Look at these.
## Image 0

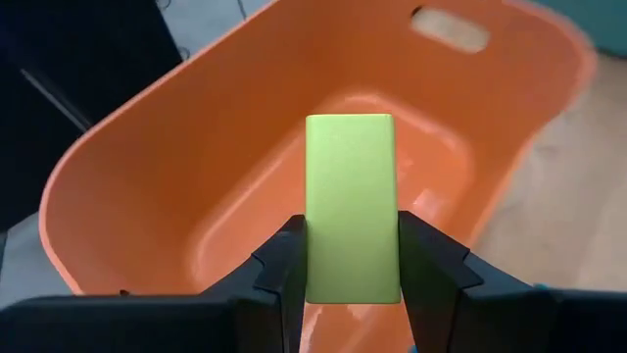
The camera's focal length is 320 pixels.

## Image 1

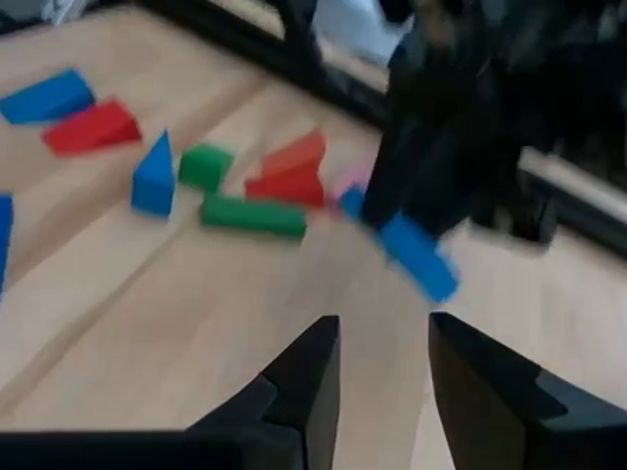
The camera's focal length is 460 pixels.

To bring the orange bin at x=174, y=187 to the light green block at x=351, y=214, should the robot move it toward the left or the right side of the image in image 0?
right
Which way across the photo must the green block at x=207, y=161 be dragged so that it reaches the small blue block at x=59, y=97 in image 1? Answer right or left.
left
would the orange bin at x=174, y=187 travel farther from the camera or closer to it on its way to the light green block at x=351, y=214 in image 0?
closer
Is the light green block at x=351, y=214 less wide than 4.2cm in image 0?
Yes.
